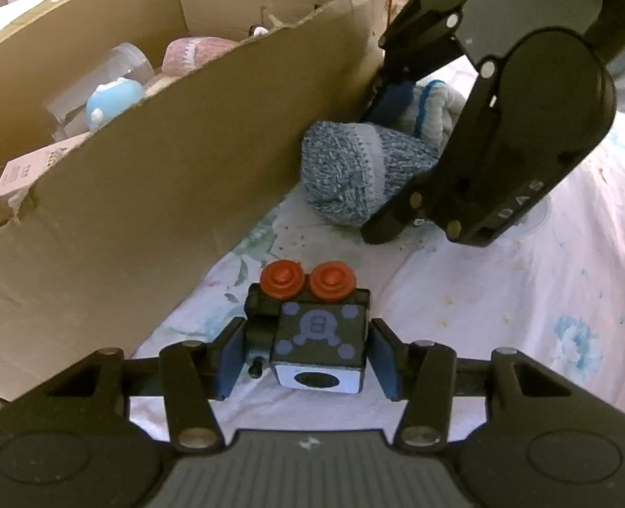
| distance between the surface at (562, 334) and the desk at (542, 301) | 2.2 centimetres |
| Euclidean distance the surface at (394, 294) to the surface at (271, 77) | 11.5 centimetres |
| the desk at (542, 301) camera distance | 17.7 centimetres |
